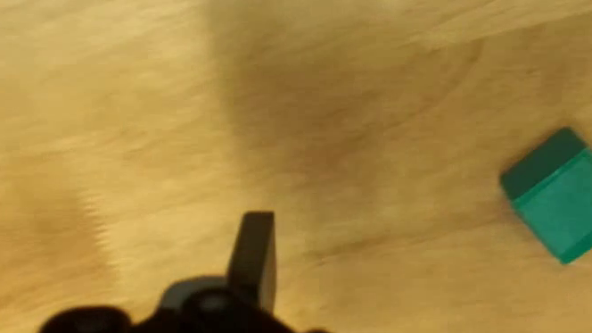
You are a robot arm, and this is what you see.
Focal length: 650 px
camera-to-surface at (292,43) distance (m) = 0.240
camera-nearest of the surface at (65,220) and the surface at (578,65) = surface at (578,65)
distance between the surface at (292,43) and the surface at (145,220) (m) = 0.093
